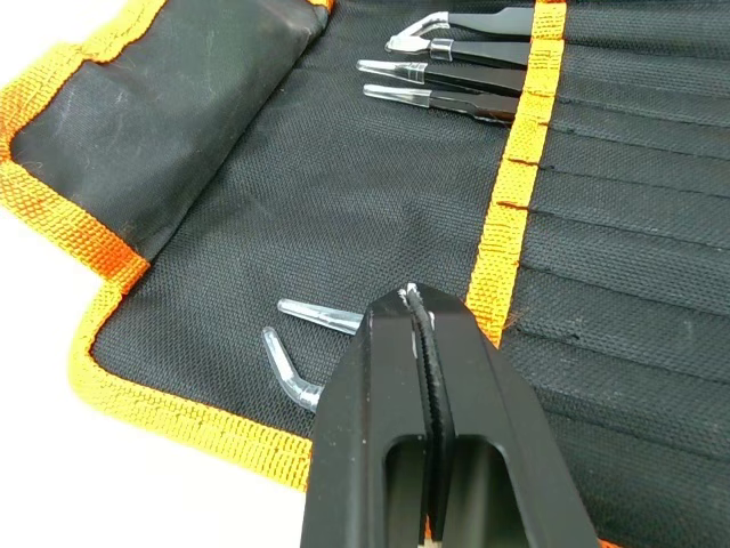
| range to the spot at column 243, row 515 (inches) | 3.3 |
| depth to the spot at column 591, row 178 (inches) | 4.4 |
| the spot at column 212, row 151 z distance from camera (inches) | 5.1 |
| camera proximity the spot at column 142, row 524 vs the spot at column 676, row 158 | spot at column 142, row 524 |
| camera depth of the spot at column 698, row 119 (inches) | 4.7 |
